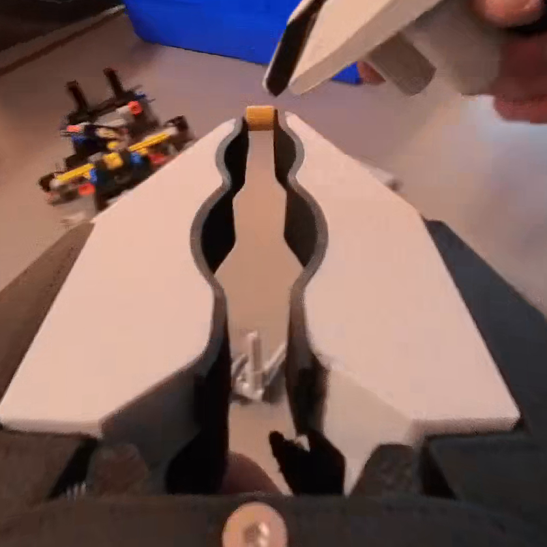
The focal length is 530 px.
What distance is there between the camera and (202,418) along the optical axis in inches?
3.20

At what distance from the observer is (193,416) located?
77 mm

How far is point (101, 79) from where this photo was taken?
0.459 meters

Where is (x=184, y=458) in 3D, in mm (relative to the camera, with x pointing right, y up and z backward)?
(-33, -64, -208)

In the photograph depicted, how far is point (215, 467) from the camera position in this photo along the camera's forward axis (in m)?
0.210

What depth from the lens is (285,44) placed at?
0.510ft

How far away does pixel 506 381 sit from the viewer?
72mm

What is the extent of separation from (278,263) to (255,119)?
0.444ft

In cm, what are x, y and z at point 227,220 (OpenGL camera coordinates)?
(-0.9, 1.2, -10.4)

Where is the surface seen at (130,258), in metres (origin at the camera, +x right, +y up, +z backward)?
(-0.024, 0.003, -0.087)

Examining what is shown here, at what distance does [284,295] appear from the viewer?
0.256m

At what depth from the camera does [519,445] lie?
67 millimetres

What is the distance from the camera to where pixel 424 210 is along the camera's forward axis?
277 millimetres
